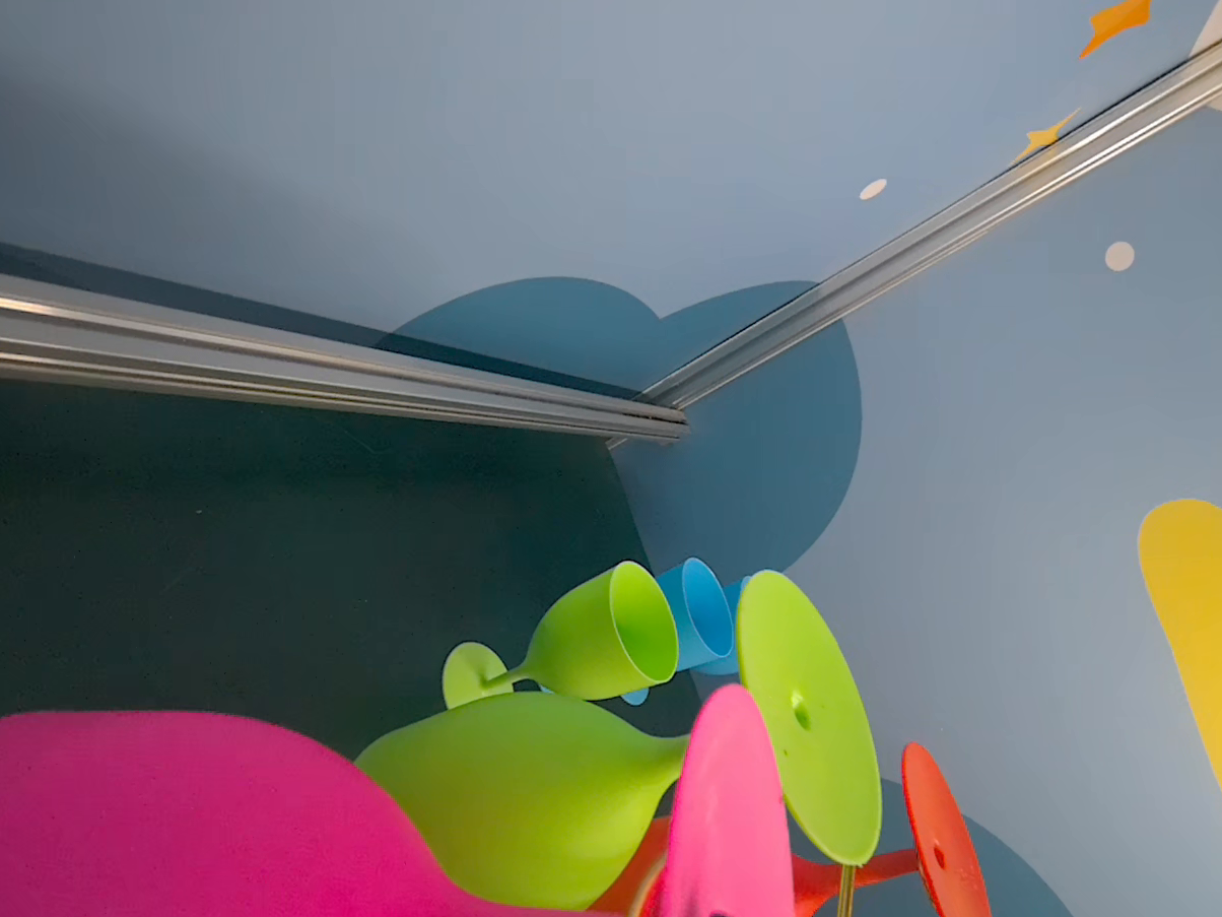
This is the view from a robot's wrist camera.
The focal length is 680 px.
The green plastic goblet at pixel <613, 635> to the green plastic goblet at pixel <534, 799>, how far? Roughly 0.247m.
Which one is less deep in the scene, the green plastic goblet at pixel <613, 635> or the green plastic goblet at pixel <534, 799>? The green plastic goblet at pixel <534, 799> sits closer.
